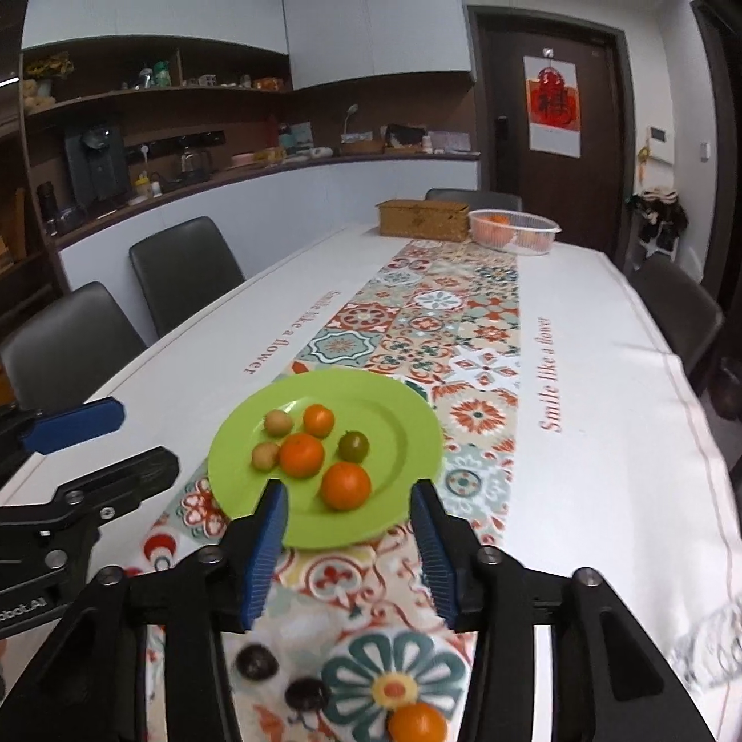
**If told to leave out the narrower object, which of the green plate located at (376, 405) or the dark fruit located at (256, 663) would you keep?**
the green plate

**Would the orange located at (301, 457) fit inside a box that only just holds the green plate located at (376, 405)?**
yes

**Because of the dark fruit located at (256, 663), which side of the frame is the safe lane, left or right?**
right

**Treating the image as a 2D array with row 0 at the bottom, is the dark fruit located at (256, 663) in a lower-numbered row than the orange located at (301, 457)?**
yes

